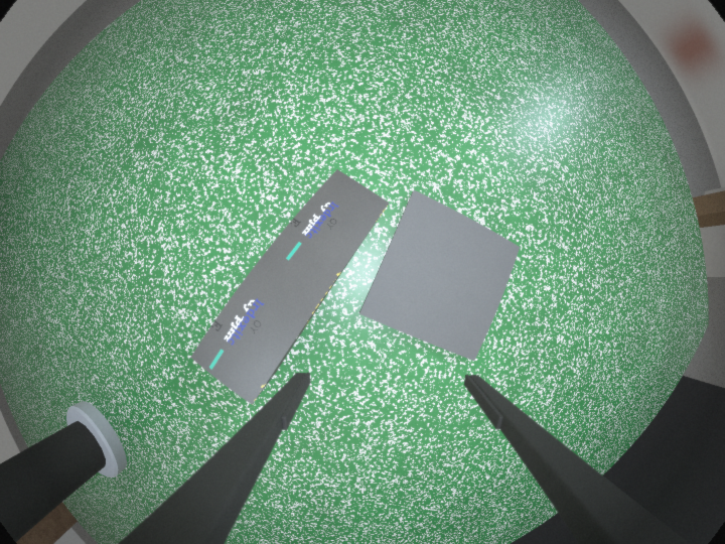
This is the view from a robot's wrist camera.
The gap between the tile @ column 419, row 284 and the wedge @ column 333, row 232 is 1.1 centimetres.
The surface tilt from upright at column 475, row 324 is 90 degrees.
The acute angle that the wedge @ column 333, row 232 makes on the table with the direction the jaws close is 58 degrees.
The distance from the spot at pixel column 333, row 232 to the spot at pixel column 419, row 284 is 6.2 centimetres.
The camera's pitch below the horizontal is 88 degrees.
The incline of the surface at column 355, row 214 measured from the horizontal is 19 degrees.
